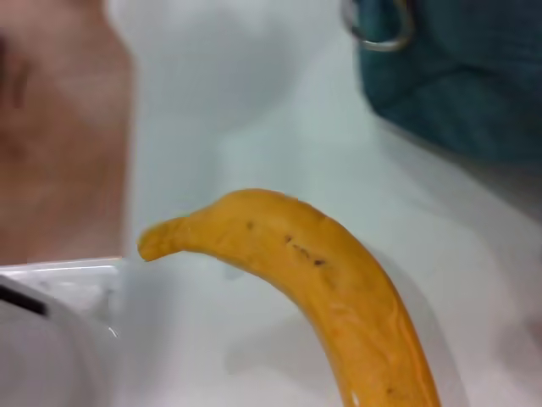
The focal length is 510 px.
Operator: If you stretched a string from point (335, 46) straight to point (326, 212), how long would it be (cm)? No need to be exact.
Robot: About 11 centimeters apart.
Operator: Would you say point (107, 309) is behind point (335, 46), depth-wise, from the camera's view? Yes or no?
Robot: No.
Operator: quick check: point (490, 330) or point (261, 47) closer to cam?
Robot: I'd say point (490, 330).
